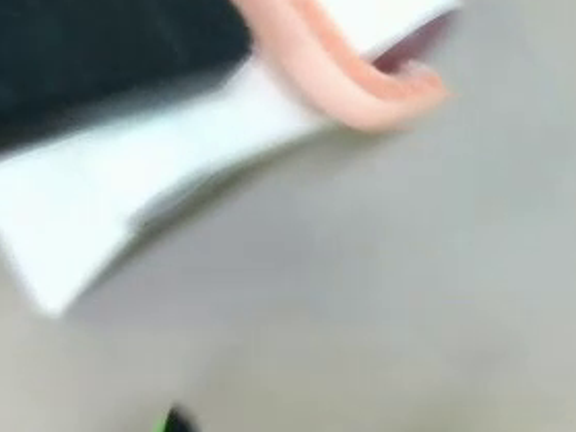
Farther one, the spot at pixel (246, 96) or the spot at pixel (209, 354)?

spot at pixel (209, 354)

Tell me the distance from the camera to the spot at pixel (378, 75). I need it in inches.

7.6

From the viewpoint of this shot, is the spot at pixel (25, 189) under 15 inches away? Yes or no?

Yes.

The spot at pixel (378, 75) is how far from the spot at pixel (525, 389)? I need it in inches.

4.8

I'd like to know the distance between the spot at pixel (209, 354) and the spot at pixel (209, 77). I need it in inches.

4.6

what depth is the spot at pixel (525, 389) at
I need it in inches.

9.5

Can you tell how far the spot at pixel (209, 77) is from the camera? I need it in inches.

6.1

